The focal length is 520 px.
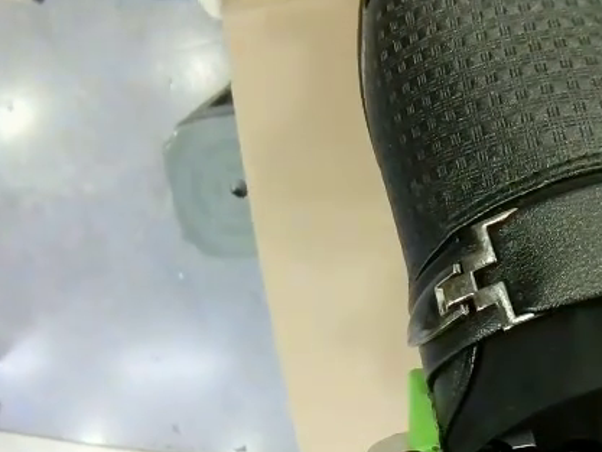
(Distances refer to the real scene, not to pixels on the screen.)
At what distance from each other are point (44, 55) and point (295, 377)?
1324mm

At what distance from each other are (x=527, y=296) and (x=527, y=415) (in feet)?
0.081

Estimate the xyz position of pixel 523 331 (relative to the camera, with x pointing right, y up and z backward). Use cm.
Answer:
(4.3, -2.0, -9.4)

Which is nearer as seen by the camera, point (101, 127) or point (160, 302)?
point (101, 127)

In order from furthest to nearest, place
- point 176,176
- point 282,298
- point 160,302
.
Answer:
point 160,302
point 176,176
point 282,298

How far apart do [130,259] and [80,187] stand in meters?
0.266

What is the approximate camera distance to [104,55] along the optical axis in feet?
4.306

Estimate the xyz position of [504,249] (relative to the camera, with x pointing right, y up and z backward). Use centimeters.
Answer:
(4.0, -0.4, -9.8)

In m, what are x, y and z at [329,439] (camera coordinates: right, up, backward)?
(0.024, -0.200, -0.465)

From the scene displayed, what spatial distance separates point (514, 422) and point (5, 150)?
1727 mm

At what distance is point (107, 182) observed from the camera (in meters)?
1.450

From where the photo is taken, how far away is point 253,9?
0.347m

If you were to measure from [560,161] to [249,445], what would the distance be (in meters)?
1.809

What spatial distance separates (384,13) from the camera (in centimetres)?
12.9

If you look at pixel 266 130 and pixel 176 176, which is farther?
pixel 176 176

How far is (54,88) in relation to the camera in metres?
1.374

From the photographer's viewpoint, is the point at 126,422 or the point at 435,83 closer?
the point at 435,83

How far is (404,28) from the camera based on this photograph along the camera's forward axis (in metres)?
0.123

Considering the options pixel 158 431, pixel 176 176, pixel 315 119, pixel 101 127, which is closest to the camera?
pixel 315 119

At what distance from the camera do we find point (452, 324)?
106mm

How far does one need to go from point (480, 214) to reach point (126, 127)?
1398mm

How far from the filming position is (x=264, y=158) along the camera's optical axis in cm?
38.3

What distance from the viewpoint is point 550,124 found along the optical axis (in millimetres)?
97
